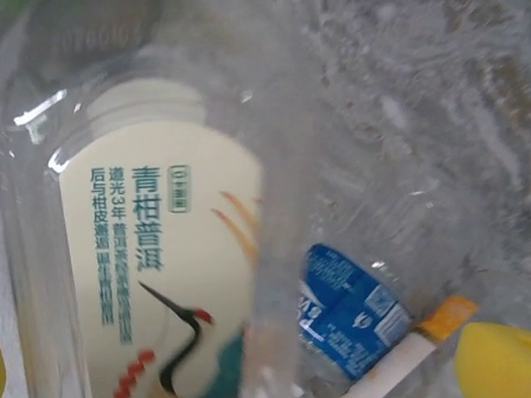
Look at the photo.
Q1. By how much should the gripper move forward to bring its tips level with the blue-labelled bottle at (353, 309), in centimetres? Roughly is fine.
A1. about 11 centimetres

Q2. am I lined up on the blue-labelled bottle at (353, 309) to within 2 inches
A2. no

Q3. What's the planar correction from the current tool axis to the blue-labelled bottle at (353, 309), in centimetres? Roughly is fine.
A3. right 6 centimetres; down 9 centimetres

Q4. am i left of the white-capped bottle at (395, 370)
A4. yes

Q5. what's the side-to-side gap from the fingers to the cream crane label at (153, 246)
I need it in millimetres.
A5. left 12 millimetres

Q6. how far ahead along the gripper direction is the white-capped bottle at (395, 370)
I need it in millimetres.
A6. about 93 millimetres

